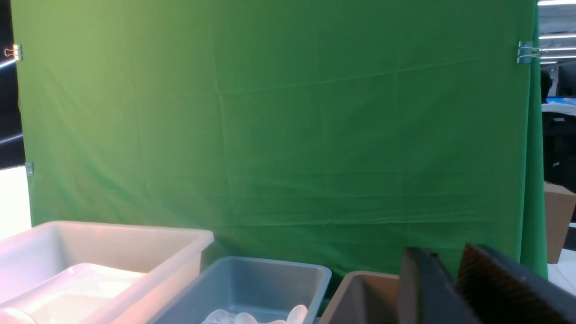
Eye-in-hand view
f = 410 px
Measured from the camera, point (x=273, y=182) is 76 centimeters away.
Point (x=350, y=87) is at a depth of 69 centimeters.
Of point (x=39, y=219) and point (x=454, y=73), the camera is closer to point (x=454, y=73).
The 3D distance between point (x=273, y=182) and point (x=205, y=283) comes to 21 centimeters.
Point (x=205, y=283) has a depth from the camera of 71 centimeters.
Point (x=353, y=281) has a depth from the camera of 72 centimeters.
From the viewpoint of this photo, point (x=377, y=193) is 71 centimeters away.
